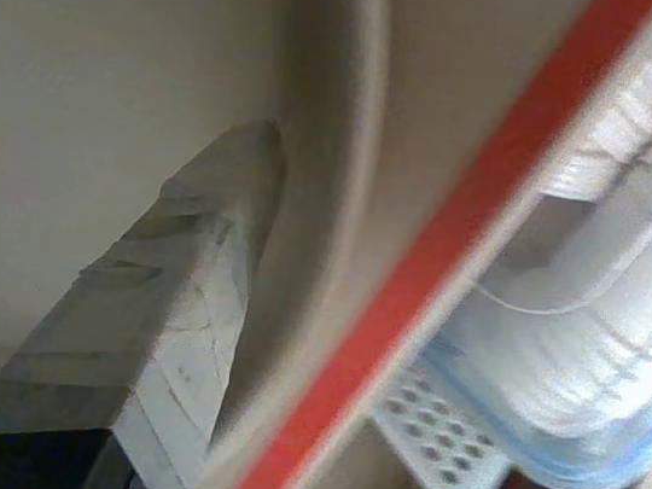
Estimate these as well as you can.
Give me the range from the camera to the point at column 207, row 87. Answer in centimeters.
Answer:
Approximately 15.5 cm.
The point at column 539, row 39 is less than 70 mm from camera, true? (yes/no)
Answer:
No
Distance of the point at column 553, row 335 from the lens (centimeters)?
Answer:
It's roughly 35.1 cm from the lens.
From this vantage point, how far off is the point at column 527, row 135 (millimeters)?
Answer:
The depth is 122 mm.
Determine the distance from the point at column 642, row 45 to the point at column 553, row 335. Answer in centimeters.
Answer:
I'd say 25.8 cm.
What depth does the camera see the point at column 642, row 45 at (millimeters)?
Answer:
Around 109 mm.
